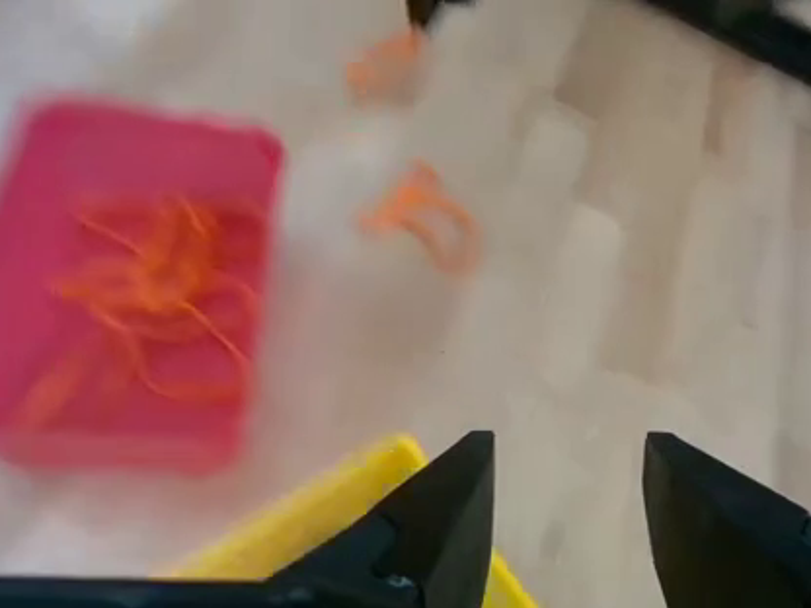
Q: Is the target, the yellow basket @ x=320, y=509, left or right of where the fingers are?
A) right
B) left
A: B
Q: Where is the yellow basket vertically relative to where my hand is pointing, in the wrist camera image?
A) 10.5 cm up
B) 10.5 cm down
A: B
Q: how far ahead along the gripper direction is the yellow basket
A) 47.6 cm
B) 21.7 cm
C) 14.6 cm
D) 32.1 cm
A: C
